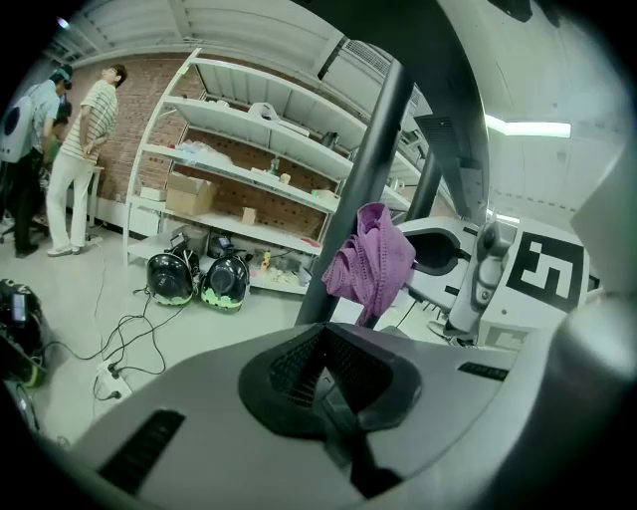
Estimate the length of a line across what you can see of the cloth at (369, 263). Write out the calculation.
Physical size: about 6.4 cm
Opposite edges: (341, 248), (405, 283)
Size in the image = sqrt((405 - 341)^2 + (283 - 248)^2) = 73 px
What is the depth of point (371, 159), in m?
0.17
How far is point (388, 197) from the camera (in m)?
1.68
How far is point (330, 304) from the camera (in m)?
0.20
